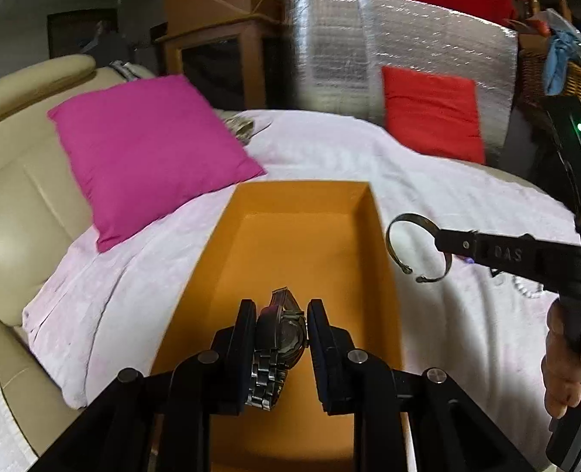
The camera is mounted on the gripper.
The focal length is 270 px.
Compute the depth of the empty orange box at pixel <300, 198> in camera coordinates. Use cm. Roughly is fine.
About 39 centimeters.
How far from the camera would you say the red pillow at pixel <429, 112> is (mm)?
About 790 millimeters.
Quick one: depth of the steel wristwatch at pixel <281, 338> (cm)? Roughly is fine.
About 12 centimeters.
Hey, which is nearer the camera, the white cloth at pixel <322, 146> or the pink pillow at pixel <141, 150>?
The pink pillow.
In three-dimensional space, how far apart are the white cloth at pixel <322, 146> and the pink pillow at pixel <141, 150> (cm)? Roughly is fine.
About 43 centimeters.
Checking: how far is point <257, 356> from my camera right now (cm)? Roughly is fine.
About 11 centimeters.
